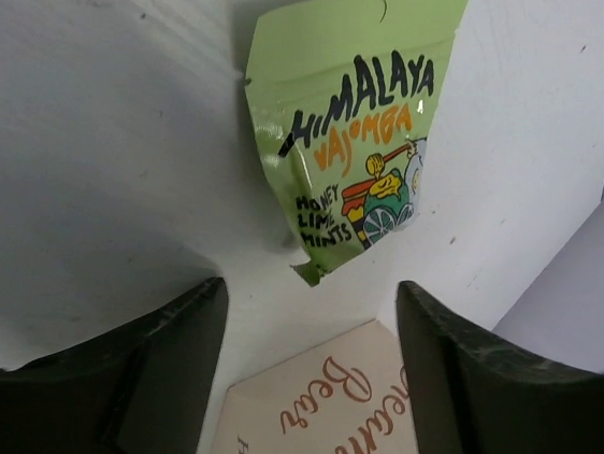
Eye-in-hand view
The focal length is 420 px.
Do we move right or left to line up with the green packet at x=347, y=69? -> Right, I think.
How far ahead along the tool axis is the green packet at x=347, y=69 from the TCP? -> About 3.5 cm along the axis.
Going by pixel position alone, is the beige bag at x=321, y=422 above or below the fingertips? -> In the 2D image, the beige bag at x=321, y=422 is below the fingertips.
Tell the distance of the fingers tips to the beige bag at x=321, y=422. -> 8.7 cm away.
